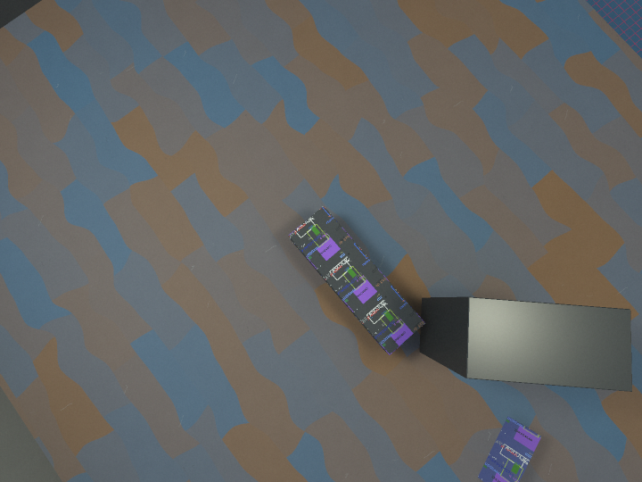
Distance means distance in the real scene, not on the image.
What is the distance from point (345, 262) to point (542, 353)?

27.3 cm

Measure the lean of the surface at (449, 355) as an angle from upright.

0 deg

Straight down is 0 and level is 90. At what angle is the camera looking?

8 deg

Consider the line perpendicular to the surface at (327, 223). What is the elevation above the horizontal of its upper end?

90 deg

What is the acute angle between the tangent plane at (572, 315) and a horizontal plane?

0 deg

